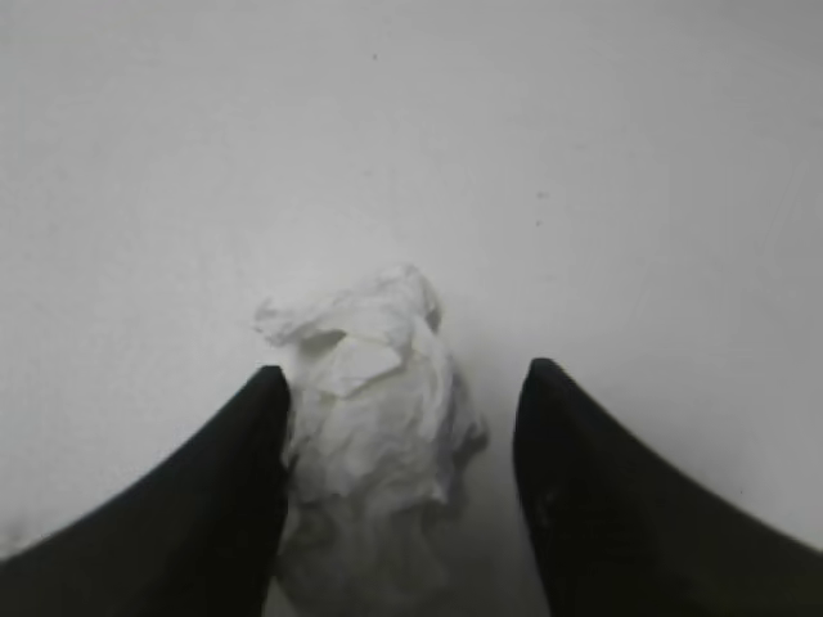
Robot, how far are your fingertips from the white tissue wad? Reply in plain English. It's 0.03 m.
